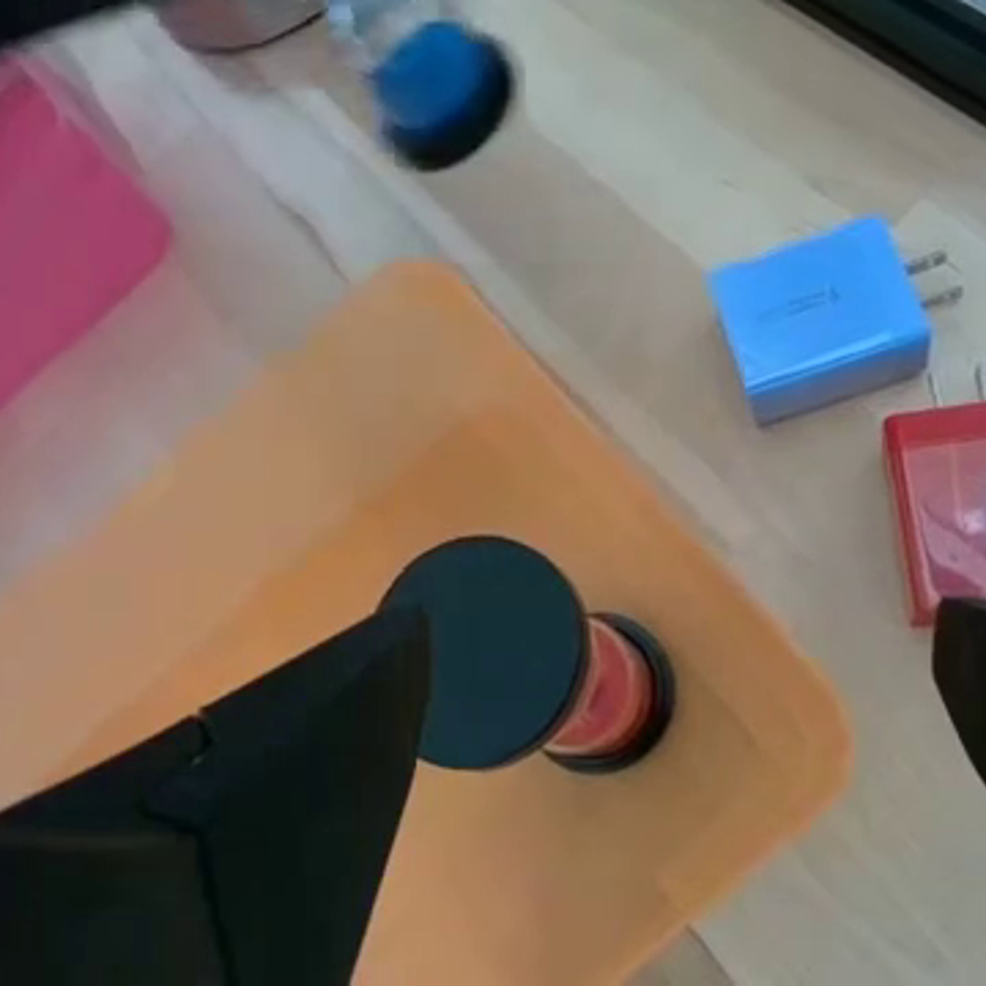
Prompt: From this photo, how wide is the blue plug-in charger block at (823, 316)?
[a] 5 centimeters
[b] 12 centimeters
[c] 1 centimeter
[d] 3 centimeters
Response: a

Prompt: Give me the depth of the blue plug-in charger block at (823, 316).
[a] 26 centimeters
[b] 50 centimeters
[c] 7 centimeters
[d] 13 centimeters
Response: a

